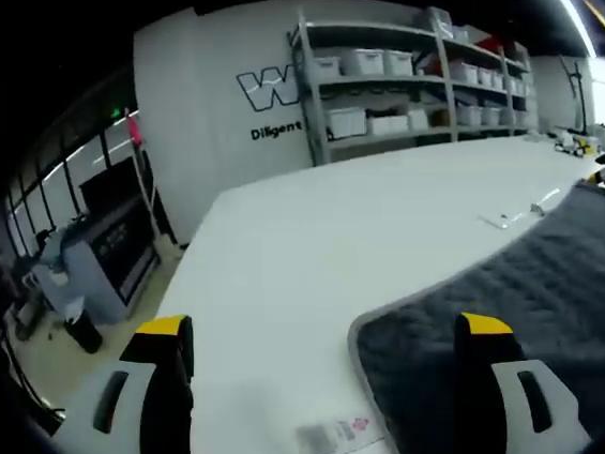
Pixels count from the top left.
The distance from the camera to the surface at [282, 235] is 35.1 centimeters.
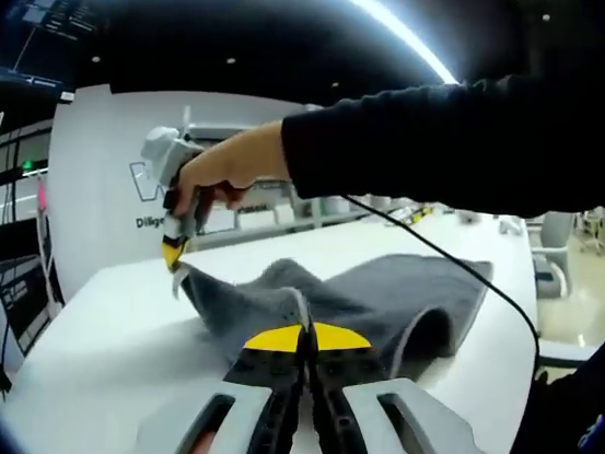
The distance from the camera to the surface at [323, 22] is 176.5 centimeters.
